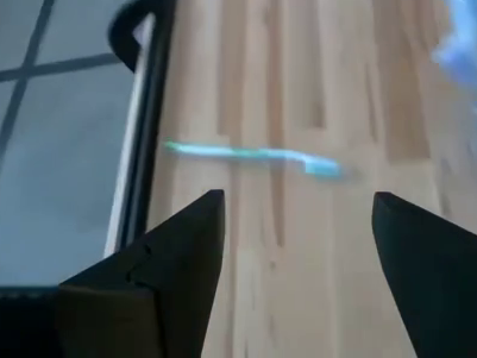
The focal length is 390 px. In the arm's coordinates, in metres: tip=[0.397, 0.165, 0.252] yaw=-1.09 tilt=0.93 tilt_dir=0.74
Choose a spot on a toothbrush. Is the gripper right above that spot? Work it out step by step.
Toothbrush: at (321, 167)
Going straight down, the gripper lands at: (380, 317)
Error right in the picture ≈ -0.034 m
Error up in the picture ≈ 0.127 m
Picture right, in the arm's axes = (cos(yaw), sin(yaw)) = (cos(-1.09), sin(-1.09)) = (0.462, -0.887)
Picture up, in the arm's axes = (-sin(yaw), cos(yaw)) = (0.887, 0.462)
Move = error right × picture right + error up × picture up = -0.034 × (0.462, -0.887) + 0.127 × (0.887, 0.462) = (0.097, 0.089) m
Target = tip + move = (0.397, 0.165) + (0.097, 0.089) = (0.494, 0.254) m
Distance to move = √(0.097² + 0.089²) = 0.132 m
Lined up (within 0.02 m)? 0.132 ≥ 0.02, so no
